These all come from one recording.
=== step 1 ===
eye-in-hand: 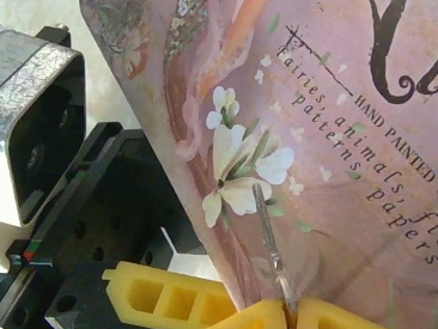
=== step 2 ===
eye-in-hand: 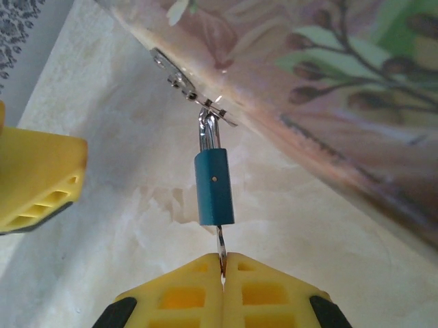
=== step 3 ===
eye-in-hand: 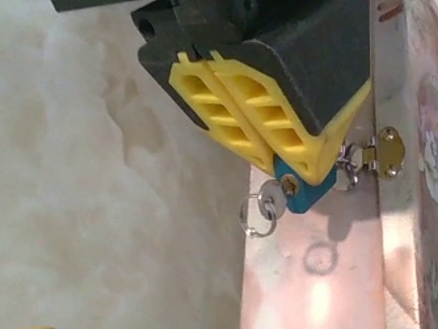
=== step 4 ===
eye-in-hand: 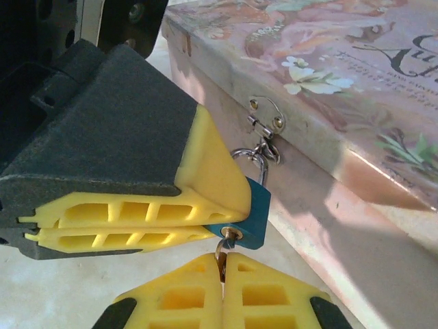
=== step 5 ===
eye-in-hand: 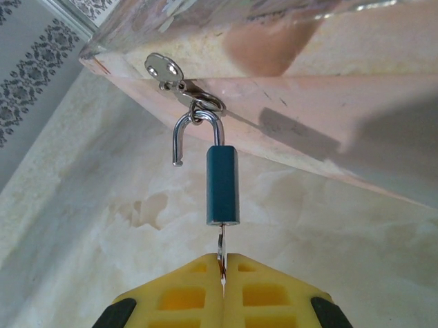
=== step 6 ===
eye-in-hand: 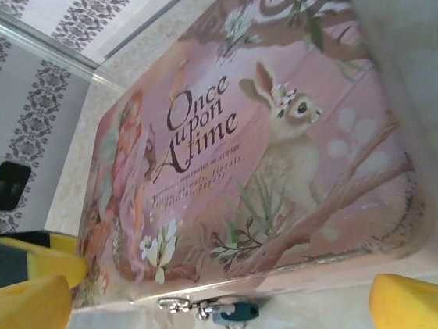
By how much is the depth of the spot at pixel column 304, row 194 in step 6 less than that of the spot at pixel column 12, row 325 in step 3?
10.0cm
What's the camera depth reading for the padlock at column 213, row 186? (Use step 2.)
8.5cm
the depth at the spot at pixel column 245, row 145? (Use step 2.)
15.0cm
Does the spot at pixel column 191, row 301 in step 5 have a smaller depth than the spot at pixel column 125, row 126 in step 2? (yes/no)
yes
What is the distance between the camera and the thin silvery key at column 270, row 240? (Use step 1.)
10.6cm
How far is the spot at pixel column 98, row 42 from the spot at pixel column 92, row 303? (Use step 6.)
65.5cm
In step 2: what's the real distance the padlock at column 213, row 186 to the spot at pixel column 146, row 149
13.7cm
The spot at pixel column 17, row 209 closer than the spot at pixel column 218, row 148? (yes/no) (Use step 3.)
yes
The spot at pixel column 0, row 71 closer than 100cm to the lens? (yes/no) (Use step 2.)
yes
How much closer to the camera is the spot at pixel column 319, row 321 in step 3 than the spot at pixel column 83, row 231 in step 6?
4.7cm
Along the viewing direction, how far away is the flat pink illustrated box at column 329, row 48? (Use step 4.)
13.8cm
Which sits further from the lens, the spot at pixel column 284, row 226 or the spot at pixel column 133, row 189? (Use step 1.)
the spot at pixel column 133, row 189
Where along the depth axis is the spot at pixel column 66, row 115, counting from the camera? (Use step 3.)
24.5cm
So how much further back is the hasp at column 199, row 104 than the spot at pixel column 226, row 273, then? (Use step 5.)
3.0cm
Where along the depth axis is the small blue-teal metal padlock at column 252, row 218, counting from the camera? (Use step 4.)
9.6cm
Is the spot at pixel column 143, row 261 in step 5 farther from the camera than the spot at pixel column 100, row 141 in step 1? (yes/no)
no
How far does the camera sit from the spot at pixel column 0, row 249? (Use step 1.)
16.8cm
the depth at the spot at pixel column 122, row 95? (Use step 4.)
7.4cm
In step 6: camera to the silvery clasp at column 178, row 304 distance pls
15.5cm
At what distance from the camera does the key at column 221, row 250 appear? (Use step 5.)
8.9cm
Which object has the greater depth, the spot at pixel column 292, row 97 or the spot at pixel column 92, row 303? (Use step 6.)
the spot at pixel column 92, row 303
